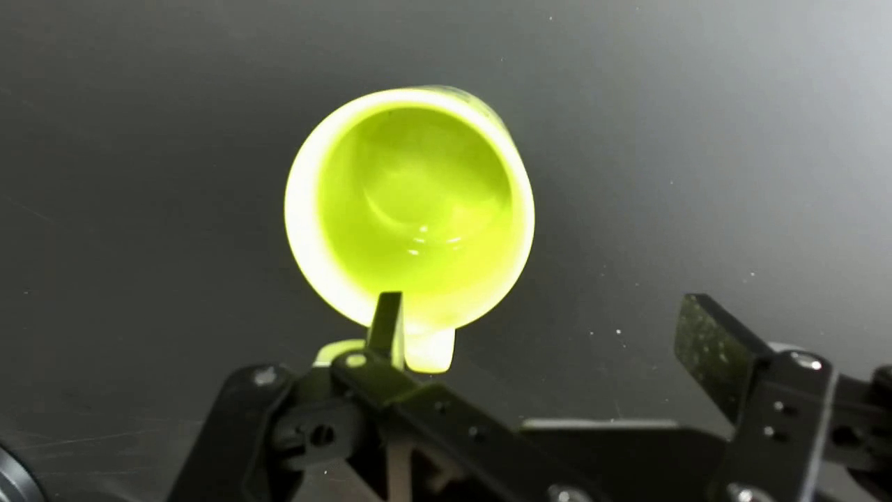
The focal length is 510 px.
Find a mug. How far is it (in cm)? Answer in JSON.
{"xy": [425, 175], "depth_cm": 26.3}
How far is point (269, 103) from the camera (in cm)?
25.9
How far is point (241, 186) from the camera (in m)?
0.275
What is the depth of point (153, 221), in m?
0.285
